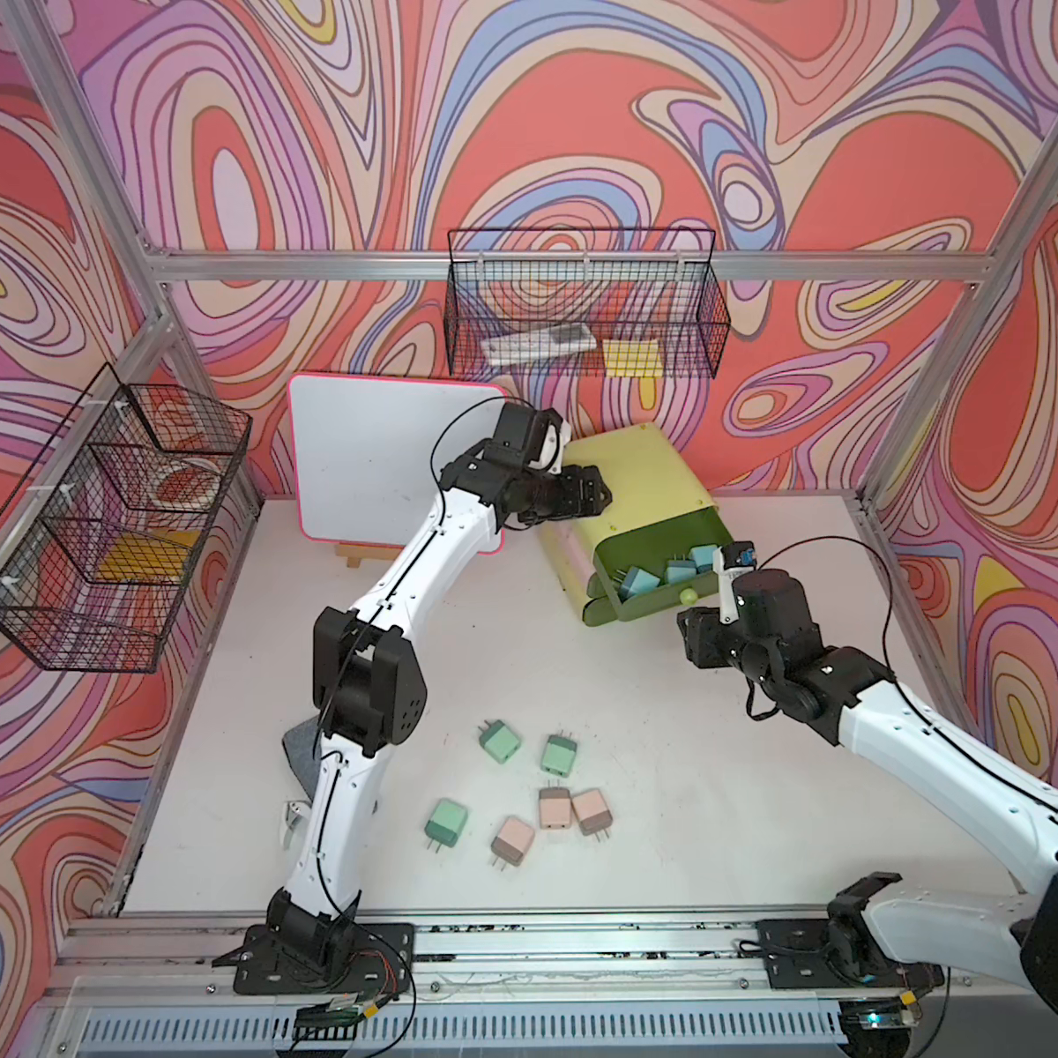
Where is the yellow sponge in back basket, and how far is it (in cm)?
(643, 356), 92.8 cm
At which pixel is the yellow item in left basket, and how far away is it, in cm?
(130, 555), 72.7 cm
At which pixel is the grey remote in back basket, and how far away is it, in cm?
(539, 343), 90.5 cm
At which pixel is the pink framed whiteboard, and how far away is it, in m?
(368, 456), 1.041 m
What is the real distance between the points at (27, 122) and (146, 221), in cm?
16.3
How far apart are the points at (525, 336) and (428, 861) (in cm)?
71.1
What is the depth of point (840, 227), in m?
0.899
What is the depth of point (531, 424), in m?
0.738
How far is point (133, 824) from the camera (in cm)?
89.9
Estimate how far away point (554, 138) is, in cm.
81.9
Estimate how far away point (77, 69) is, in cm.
74.1
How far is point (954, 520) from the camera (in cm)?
101.8
